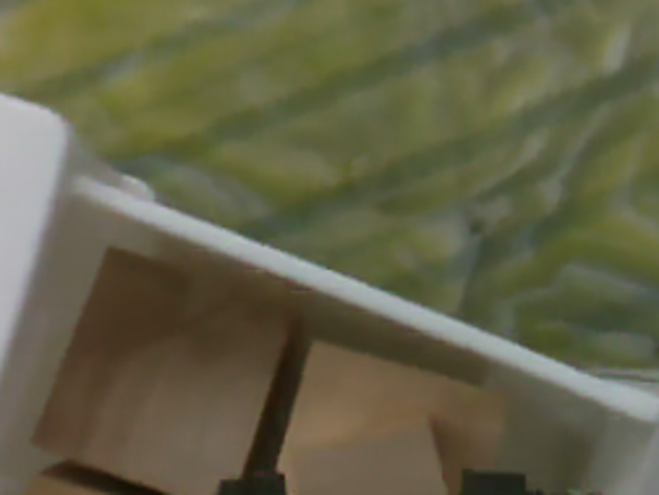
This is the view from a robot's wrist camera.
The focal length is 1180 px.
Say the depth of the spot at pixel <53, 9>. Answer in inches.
Depth: 17.6 inches.
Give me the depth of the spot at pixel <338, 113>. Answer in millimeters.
Approximately 439 millimeters.
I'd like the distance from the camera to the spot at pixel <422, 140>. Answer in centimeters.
Approximately 43.7 centimeters.
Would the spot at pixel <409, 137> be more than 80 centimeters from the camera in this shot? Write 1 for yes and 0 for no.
0
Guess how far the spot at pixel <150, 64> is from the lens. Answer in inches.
I'd estimate 17.4 inches.
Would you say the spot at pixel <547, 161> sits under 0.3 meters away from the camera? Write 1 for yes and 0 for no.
0
